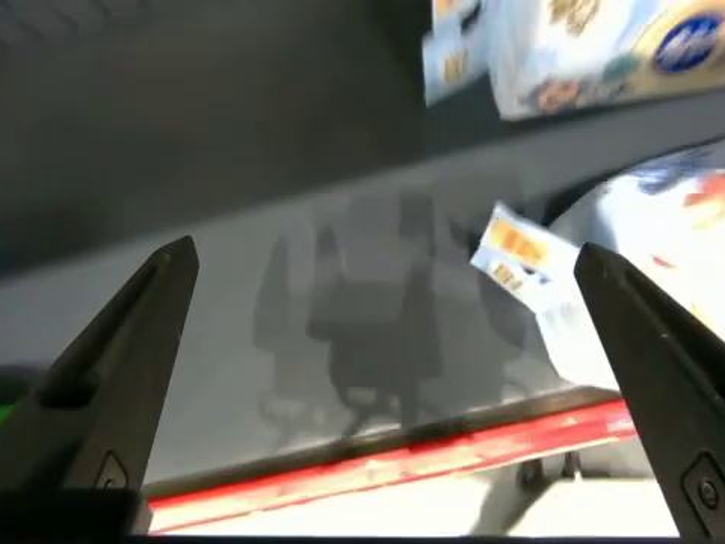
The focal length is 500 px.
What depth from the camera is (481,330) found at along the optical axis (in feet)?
0.842

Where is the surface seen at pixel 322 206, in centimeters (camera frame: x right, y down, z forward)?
(-2.4, -3.8, 29.0)

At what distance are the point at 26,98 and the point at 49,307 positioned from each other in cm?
17.0

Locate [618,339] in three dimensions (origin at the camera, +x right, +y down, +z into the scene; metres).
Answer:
(0.057, 0.015, 0.111)

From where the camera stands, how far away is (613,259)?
0.387ft

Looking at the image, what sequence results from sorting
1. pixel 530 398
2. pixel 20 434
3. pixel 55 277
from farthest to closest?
pixel 55 277
pixel 530 398
pixel 20 434

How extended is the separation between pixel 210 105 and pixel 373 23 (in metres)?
0.118

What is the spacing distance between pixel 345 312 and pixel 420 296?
0.042m

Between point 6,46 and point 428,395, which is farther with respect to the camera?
point 6,46

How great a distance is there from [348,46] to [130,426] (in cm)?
28.6

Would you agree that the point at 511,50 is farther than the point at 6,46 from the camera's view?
No

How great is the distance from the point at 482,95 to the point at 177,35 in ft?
0.714

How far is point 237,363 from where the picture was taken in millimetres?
271

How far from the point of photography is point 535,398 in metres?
0.242

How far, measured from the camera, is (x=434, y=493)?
0.805 feet

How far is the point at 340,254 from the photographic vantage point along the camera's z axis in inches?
11.03

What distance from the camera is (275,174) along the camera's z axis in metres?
0.301

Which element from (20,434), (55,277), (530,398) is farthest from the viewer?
(55,277)

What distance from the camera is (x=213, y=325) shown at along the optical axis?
0.280 m

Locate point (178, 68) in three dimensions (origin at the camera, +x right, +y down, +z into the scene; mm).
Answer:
(-127, -140, 337)

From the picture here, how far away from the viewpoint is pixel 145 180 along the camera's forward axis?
31.6cm

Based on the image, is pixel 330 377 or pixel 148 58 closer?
pixel 330 377

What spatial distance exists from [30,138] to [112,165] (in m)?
0.078
